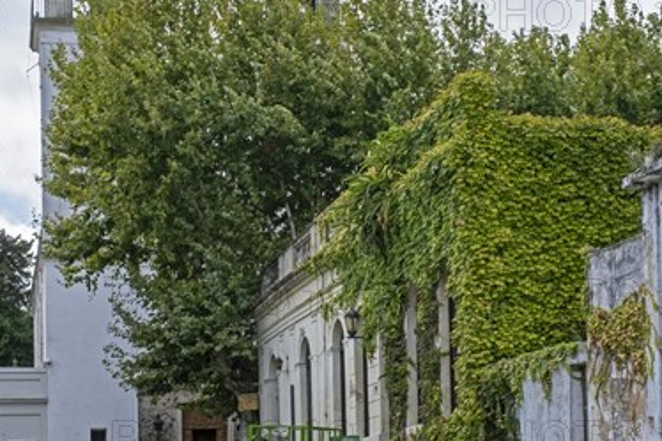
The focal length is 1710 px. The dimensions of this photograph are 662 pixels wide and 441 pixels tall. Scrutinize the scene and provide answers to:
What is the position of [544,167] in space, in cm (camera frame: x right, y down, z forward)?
(317, -79, 2549)

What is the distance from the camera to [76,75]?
39.4 meters

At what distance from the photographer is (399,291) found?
2942cm

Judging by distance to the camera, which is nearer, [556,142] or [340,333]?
[556,142]

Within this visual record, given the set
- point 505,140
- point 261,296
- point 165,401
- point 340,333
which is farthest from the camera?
point 165,401

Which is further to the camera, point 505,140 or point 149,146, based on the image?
point 149,146

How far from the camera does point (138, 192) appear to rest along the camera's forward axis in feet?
123

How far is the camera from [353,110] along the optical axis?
3763cm

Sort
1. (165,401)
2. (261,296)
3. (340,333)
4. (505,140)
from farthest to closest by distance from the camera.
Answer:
1. (165,401)
2. (261,296)
3. (340,333)
4. (505,140)

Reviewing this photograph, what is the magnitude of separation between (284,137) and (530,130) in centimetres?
1237

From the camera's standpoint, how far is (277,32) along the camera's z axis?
3838 centimetres

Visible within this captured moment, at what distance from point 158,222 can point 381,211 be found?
9.34 metres

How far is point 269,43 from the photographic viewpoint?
37.9m

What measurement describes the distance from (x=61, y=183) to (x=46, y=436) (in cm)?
2042

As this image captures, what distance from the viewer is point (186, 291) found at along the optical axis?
39380 millimetres

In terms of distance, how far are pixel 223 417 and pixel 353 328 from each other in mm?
13489

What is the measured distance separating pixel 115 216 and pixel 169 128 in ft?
9.43

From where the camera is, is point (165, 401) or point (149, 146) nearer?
point (149, 146)

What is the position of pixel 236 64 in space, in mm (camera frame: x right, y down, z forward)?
(-2107, -3467, 37925)

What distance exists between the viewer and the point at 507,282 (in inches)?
993

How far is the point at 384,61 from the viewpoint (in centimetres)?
3748

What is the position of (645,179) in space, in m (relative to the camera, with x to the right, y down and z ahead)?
(3.45, -0.45, 18.86)

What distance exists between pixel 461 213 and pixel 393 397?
6.02 m
